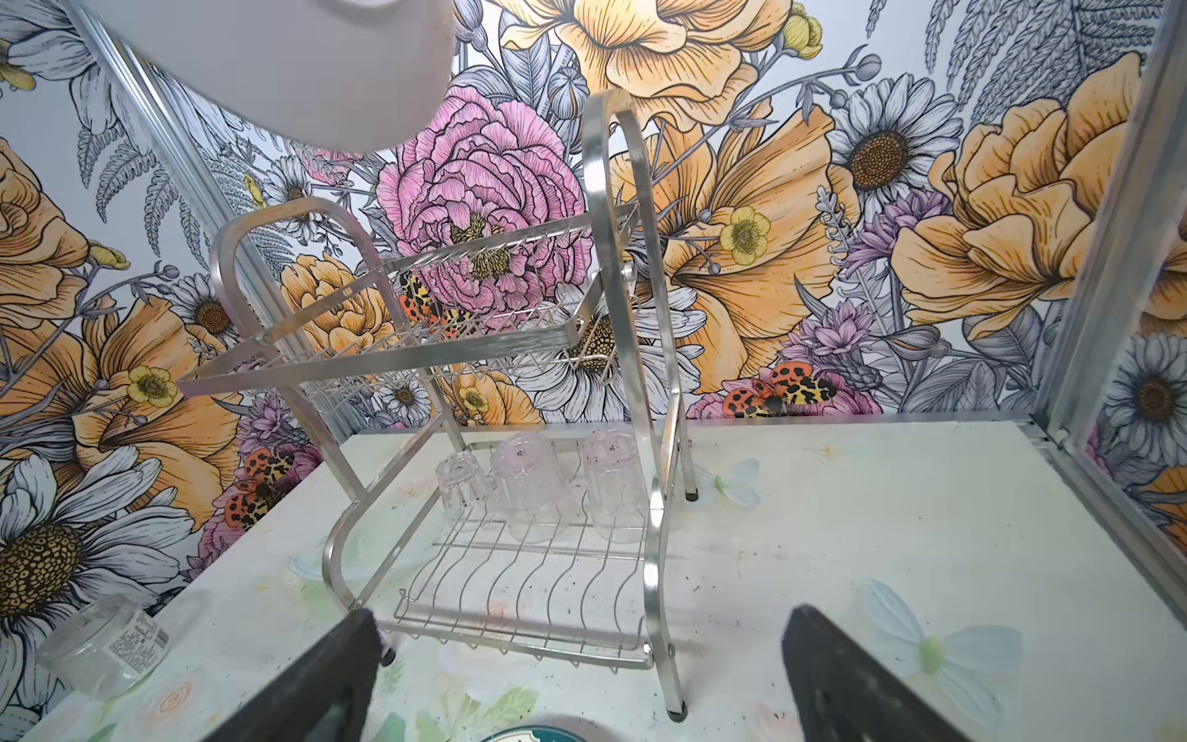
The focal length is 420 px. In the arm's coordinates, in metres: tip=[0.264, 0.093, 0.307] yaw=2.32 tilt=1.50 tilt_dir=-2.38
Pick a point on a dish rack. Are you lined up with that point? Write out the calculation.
Dish rack: pixel (566, 598)
Spot straight below the gripper: below the picture
Error right in the picture: about -0.088 m
Error up in the picture: about 0.231 m
Picture right, in the arm's axes = (cos(yaw), sin(yaw)) = (cos(2.32), sin(2.32)) = (-0.681, 0.732)
Picture up, in the arm's axes = (-sin(yaw), cos(yaw)) = (-0.732, -0.681)
Move = error right * picture right + error up * picture up = -0.088 * (-0.681, 0.732) + 0.231 * (-0.732, -0.681) = (-0.109, -0.222) m
Goal = tip + move = (0.264, 0.093) + (-0.109, -0.222) = (0.155, -0.129) m
Length of the move = sqrt((-0.109)^2 + (-0.222)^2) = 0.247 m
Lined up (within 0.02 m)? 0.247 >= 0.02, so no
